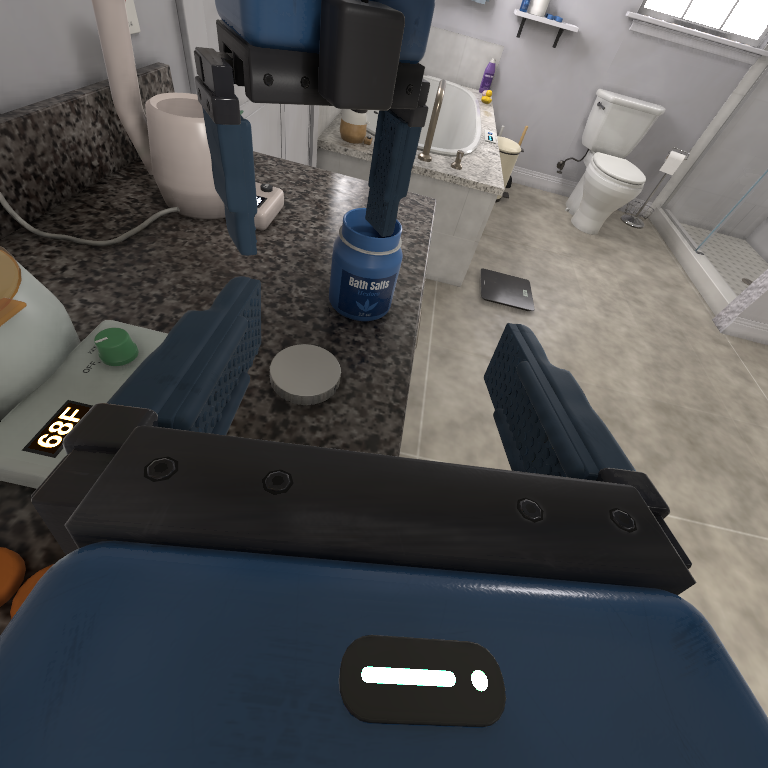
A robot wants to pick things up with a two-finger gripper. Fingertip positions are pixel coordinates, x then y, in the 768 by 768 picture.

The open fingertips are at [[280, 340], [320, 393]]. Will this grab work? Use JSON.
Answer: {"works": false, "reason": "finger_hits_object"}

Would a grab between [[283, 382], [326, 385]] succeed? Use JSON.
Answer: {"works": false, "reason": "too_narrow"}

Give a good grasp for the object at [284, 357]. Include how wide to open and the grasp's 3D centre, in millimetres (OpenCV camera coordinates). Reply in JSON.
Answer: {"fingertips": [[260, 374], [349, 378]], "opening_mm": 90, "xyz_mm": [-80, -7, 389]}

